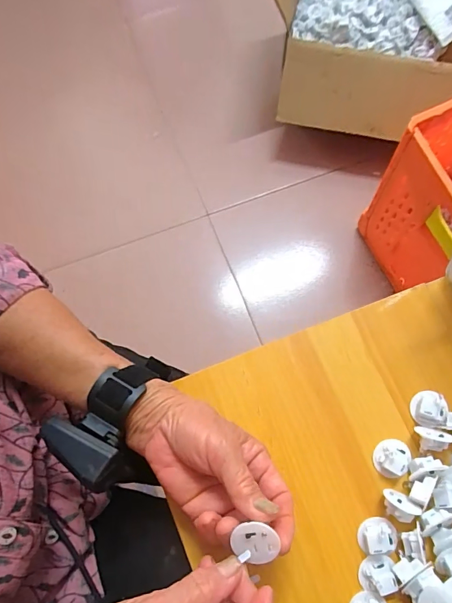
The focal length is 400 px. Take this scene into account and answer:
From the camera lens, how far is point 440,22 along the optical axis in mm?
953

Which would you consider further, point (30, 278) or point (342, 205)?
point (342, 205)

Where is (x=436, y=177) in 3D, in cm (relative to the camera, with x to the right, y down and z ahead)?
(35.9, -18.7, 71.9)

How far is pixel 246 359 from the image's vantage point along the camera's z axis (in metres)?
0.375

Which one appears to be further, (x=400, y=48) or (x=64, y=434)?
(x=400, y=48)

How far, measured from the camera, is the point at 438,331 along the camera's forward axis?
0.376 meters

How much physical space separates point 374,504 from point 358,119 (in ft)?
2.883

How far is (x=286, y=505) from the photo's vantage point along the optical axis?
263 mm

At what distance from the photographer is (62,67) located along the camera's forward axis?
5.469ft

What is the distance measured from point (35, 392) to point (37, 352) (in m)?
0.082

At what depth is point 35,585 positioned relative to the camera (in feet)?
1.030

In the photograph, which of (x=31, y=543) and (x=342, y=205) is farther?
(x=342, y=205)

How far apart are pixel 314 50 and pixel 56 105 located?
3.642 ft

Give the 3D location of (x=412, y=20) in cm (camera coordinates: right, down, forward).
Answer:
(41.1, -56.9, 100.7)

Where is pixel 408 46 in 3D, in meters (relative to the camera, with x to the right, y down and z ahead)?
(0.406, -0.518, 1.002)

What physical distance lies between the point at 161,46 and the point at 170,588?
1.443 metres

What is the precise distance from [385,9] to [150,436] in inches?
42.78

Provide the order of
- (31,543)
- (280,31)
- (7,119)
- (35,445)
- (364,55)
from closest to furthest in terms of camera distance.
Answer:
1. (31,543)
2. (35,445)
3. (364,55)
4. (280,31)
5. (7,119)

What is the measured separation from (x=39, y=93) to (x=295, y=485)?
1799 millimetres

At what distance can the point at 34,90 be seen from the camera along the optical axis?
68.24 inches

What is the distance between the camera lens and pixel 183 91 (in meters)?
1.477

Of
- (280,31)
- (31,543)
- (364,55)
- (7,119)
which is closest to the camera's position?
(31,543)

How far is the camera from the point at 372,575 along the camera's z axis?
0.907 feet
